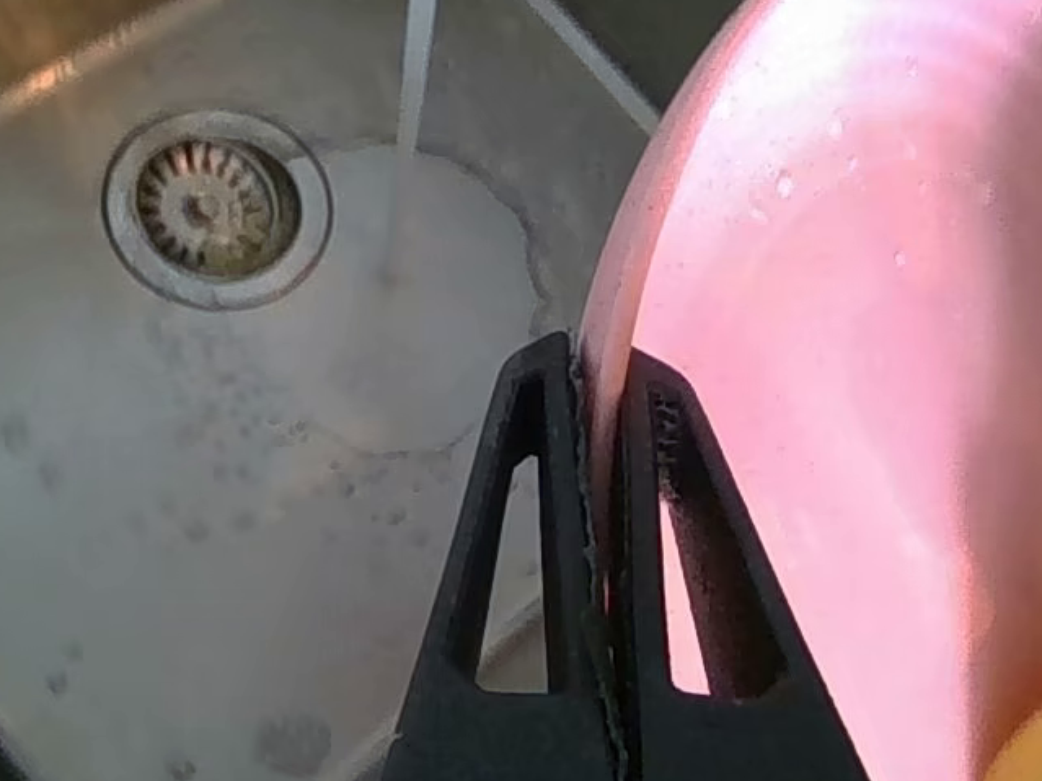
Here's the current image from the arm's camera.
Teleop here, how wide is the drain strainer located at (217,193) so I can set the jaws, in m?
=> I'd say 0.115 m.
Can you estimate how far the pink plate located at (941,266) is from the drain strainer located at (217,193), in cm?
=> I get 43.9 cm.
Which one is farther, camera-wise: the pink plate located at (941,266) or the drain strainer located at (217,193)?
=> That would be the drain strainer.
